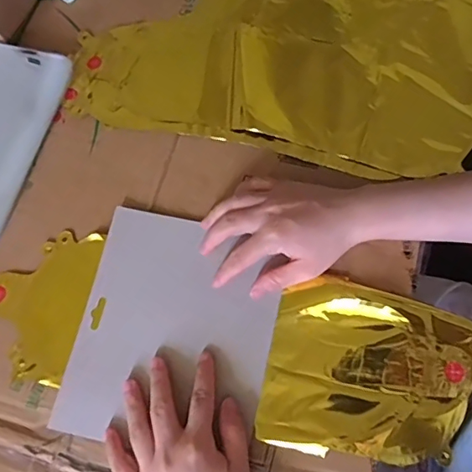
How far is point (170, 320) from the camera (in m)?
0.436
